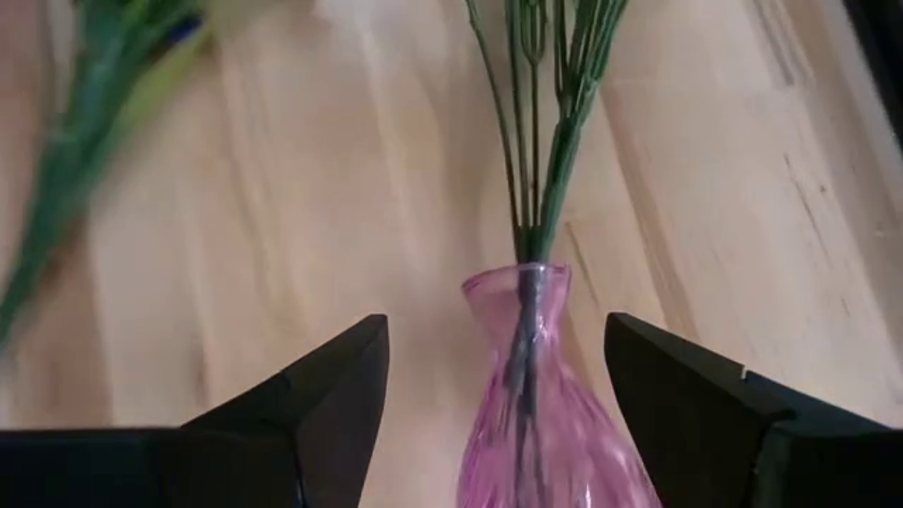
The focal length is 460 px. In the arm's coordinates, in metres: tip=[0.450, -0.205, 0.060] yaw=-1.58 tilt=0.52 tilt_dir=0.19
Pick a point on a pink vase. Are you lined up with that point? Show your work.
Pink vase: at (550, 459)
Spot straight below the gripper: (506, 330)
Offset right in the image ≈ 0.013 m
Offset up in the image ≈ -0.041 m
Image right, in the arm's axes = (cos(yaw), sin(yaw)) = (cos(-1.58), sin(-1.58)) = (-0.009, -1.000)
Image up, in the arm's axes = (-sin(yaw), cos(yaw)) = (1.000, -0.009)
Move = offset right × image right + offset up × image up = 0.013 × (-0.009, -1.000) + (-0.041) × (1.000, -0.009) = (-0.041, -0.013) m
Goal = tip + move = (0.450, -0.205) + (-0.041, -0.013) = (0.409, -0.218) m
Length of the move = √((-0.041)² + (-0.013)²) = 0.043 m
Lined up (within 0.02 m)? 0.043 ≥ 0.02, so no
